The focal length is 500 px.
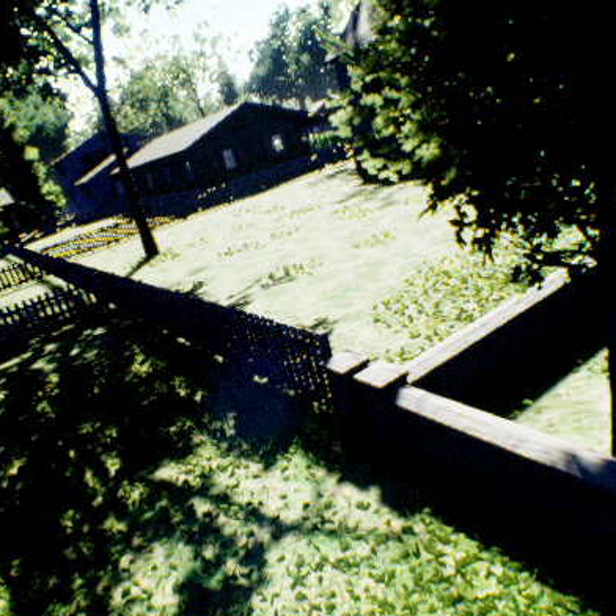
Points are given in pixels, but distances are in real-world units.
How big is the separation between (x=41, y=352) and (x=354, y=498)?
11.0 metres

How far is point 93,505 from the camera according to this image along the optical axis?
6.19 m

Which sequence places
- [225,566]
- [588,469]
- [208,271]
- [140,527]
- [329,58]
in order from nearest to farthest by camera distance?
[588,469] → [225,566] → [140,527] → [208,271] → [329,58]

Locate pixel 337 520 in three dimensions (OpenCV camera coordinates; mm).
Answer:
(277, 2201, 5249)

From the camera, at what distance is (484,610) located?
4.04 meters

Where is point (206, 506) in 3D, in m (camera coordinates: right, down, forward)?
(-1.22, 2.36, 5.83)

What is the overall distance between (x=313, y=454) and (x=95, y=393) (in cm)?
551

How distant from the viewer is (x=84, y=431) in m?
8.26

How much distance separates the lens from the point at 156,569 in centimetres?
506

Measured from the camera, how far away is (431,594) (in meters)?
4.22

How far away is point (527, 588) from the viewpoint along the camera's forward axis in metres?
4.18

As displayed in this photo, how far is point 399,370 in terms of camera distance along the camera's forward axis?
5.87 m

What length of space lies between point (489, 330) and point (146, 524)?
4.88 metres

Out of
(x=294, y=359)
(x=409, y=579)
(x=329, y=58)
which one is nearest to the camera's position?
(x=409, y=579)

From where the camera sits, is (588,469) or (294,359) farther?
(294,359)

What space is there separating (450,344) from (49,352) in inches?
430

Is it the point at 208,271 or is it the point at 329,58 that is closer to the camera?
the point at 208,271

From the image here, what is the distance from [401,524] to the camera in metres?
5.06

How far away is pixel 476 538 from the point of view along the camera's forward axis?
15.2 ft

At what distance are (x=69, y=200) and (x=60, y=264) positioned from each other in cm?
5674

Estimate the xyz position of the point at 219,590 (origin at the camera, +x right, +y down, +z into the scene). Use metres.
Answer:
(-0.86, 2.69, 4.69)

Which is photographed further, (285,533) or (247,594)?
(285,533)

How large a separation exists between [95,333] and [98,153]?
60489 mm
